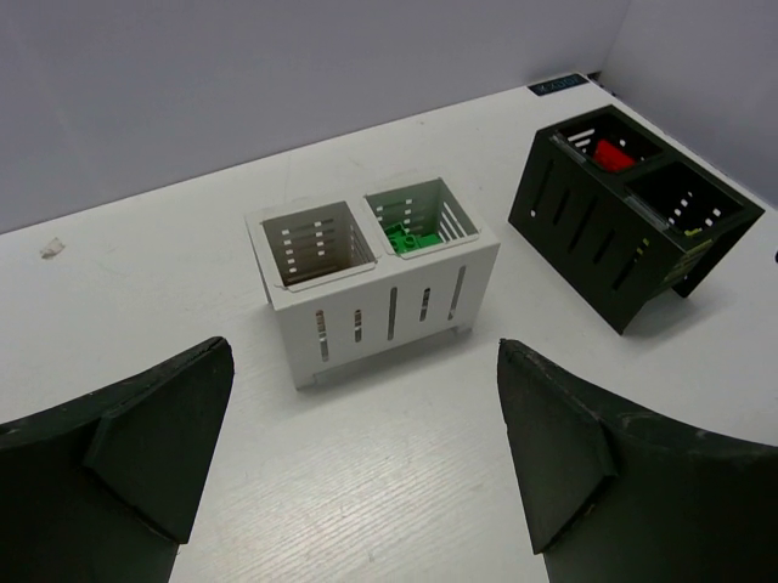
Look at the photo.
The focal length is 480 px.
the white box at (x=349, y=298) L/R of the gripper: left
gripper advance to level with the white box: 149 millimeters
